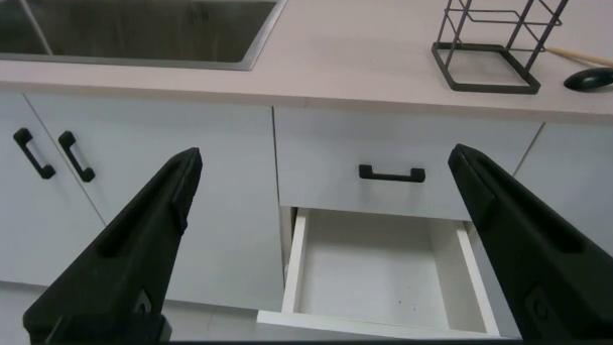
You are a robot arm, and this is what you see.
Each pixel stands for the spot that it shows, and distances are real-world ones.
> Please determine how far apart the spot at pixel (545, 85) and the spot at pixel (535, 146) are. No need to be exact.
9 centimeters.
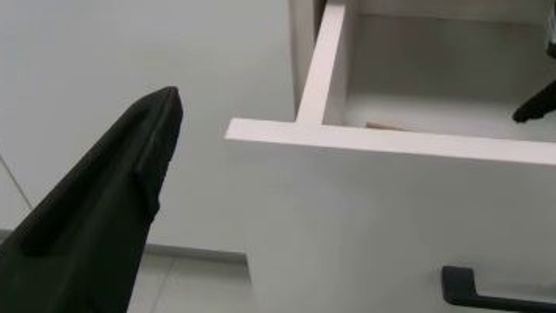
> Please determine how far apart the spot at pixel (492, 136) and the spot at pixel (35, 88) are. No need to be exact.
48 centimeters.
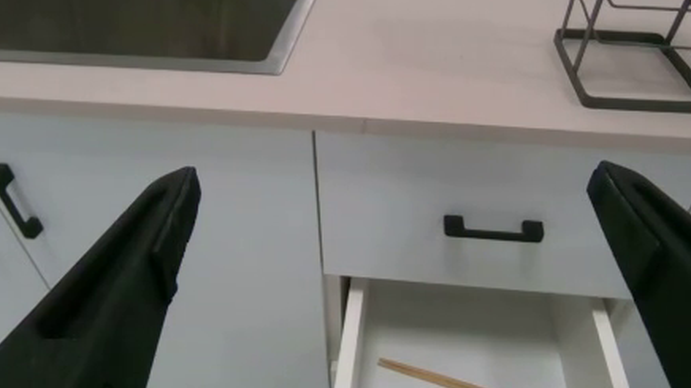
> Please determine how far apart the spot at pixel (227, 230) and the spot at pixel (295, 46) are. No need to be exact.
21 centimeters.
